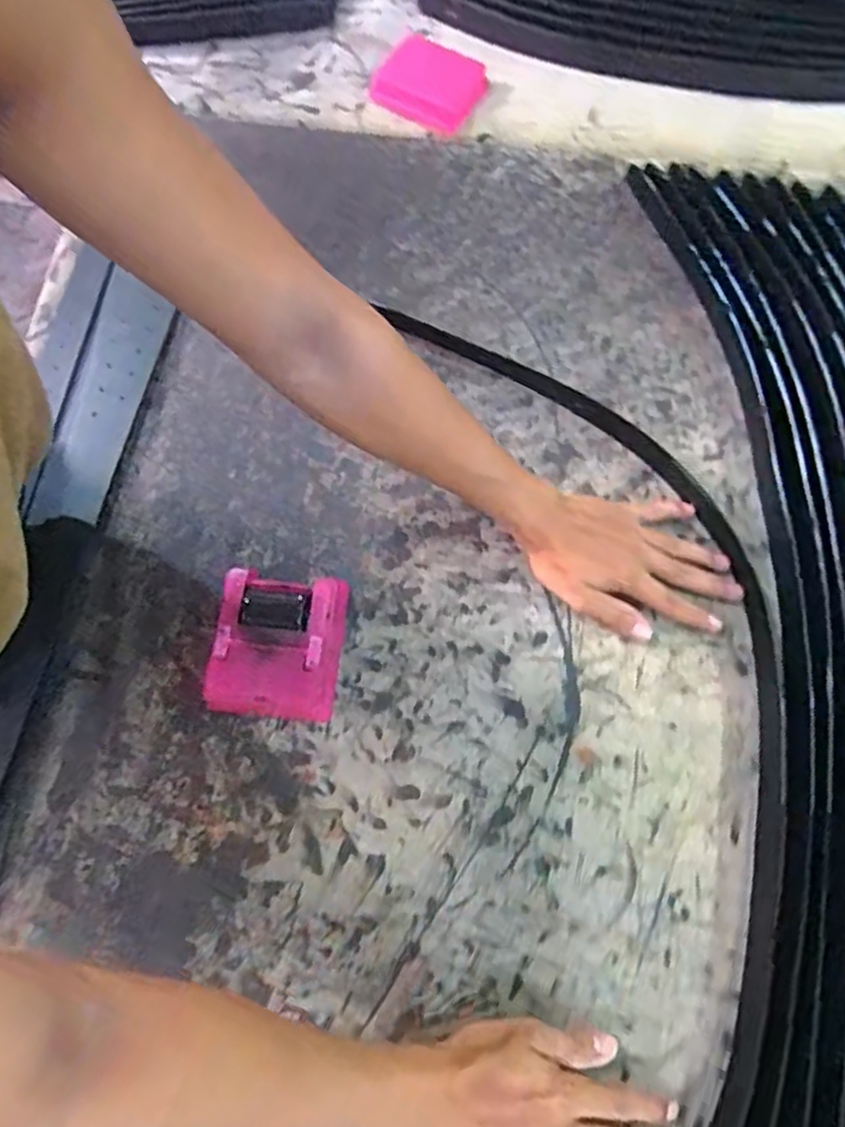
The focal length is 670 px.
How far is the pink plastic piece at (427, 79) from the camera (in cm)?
72.3
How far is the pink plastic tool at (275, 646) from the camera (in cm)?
54.2
